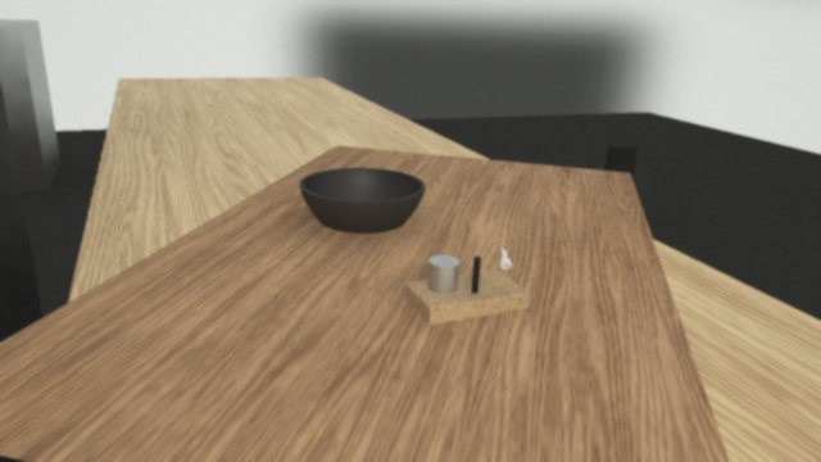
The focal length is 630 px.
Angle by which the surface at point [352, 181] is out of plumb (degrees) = 23
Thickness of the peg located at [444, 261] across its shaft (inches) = 0.9
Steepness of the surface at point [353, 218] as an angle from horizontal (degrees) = 63
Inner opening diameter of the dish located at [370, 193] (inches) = 4.6
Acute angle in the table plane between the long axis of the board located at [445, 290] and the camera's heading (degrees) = 66
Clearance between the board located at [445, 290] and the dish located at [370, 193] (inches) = 4.8
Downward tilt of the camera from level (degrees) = 20
